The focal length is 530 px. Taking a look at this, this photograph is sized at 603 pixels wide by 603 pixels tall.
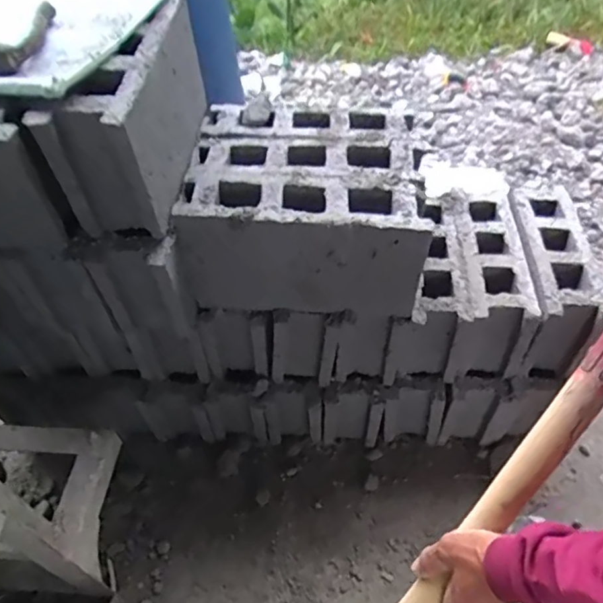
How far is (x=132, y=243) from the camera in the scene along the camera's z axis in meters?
0.821

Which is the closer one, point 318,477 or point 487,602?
point 487,602

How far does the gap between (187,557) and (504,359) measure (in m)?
0.778

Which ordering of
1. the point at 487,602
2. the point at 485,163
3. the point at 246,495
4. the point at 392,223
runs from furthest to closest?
the point at 485,163 > the point at 246,495 > the point at 392,223 > the point at 487,602

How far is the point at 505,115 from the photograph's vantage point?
7.746ft

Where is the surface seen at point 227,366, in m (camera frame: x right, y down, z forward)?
(-0.157, 0.140, 1.127)

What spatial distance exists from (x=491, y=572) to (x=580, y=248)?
0.820 m

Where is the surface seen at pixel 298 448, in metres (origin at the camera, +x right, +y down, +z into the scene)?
(-0.007, 0.349, 1.232)

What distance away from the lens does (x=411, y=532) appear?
1.093 meters

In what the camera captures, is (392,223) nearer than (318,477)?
Yes

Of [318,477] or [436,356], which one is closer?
[436,356]

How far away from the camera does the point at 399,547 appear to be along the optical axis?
3.520 ft

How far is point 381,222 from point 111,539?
34.51 inches

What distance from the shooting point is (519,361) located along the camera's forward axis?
3.427 feet

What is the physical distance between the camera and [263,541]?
1.102 metres

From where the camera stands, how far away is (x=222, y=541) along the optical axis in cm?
110.9

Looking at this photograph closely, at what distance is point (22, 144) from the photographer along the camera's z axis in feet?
2.260

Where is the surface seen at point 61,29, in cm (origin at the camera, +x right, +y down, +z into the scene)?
(-34.0, -38.4, 78.5)

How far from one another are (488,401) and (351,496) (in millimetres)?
366

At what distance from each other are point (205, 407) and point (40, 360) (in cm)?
33.2

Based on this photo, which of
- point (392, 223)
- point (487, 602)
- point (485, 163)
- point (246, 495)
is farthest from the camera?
point (485, 163)

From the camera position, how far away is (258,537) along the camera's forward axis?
1107 mm

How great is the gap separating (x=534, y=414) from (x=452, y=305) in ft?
1.213
